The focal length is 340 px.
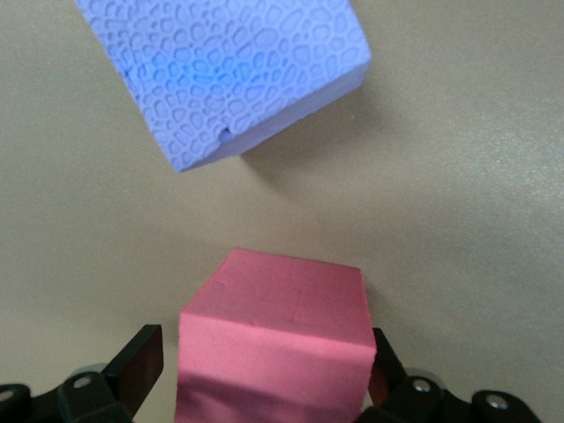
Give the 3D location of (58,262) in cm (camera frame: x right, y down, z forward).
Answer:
(-11.7, 2.4, 17.5)

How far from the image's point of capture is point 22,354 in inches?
7.60

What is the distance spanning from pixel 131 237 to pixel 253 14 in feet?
0.41

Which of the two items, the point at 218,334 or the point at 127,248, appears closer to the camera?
the point at 218,334

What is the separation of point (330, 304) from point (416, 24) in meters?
0.11

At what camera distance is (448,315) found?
15.4 cm

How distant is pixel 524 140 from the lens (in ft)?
0.44

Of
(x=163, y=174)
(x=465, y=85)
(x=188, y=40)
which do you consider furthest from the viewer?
(x=163, y=174)

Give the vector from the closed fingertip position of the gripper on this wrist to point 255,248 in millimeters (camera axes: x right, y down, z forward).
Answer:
(-3, -47, -6)

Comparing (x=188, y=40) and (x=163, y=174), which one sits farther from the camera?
(x=163, y=174)

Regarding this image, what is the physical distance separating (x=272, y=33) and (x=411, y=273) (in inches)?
4.57

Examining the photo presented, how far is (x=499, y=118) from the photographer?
0.13 m

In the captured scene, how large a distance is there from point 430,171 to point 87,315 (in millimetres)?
184

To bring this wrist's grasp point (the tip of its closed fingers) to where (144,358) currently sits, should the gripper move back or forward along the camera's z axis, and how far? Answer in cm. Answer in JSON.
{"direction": "back", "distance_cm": 3.1}

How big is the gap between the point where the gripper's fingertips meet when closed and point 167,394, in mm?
69

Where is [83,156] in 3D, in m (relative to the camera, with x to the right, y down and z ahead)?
(-0.095, -0.028, 0.159)

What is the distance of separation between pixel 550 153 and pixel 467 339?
87 millimetres

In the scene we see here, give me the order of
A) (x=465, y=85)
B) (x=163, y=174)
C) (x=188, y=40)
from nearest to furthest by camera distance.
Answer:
(x=188, y=40)
(x=465, y=85)
(x=163, y=174)

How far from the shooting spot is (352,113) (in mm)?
139

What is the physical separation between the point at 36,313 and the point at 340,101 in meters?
0.19

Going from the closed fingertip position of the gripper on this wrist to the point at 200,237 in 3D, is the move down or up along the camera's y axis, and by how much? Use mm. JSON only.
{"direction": "up", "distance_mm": 52}

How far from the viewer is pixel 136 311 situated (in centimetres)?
17.6

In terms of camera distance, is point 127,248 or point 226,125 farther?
point 127,248

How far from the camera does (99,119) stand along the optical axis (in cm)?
15.4

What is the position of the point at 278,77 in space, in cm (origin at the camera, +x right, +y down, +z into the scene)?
(-0.2, -3.3, 8.2)

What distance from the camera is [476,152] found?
0.14 m

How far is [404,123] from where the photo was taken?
0.14m
